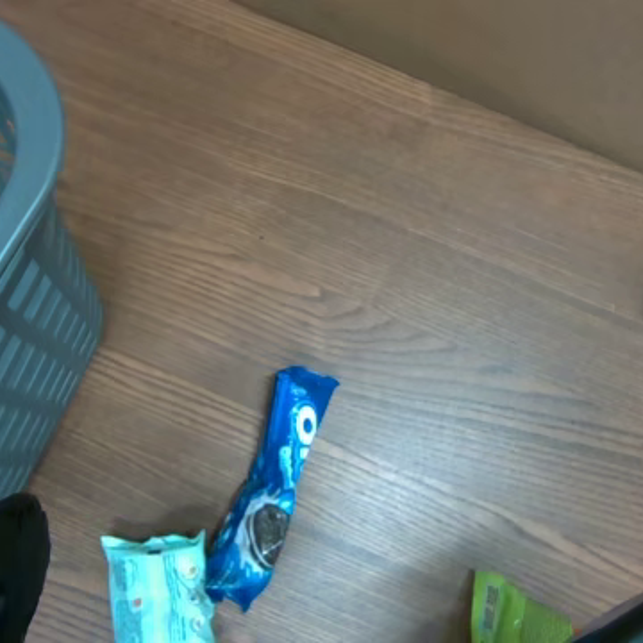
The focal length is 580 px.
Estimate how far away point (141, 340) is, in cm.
49.6
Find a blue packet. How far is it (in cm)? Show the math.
Pixel: (249, 542)
Opposite edges: (229, 597), (310, 370)
Apparent size = √((310 - 229)² + (597 - 370)²) = 241 px
Actual size ≈ 18.2 cm
Depth = focal length · actual size / apparent size = 580 · 18.2 / 241 = 43.8 cm
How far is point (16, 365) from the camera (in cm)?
32.0
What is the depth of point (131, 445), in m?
0.473
